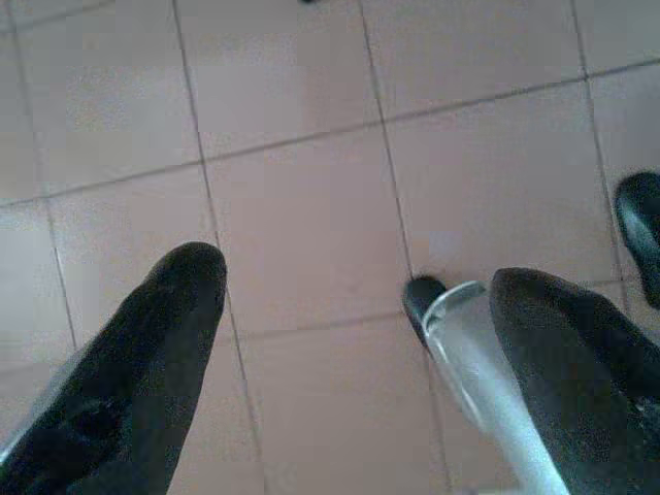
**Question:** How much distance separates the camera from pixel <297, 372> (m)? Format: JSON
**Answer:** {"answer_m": 0.677}

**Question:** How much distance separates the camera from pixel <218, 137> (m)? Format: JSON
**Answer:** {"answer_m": 0.647}

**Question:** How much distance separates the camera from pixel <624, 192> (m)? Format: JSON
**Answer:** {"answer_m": 0.567}

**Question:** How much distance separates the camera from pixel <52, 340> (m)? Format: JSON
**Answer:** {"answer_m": 0.722}

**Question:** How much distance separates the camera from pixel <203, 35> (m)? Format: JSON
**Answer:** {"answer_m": 0.633}

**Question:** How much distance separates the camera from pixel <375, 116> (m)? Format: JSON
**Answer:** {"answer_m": 0.610}

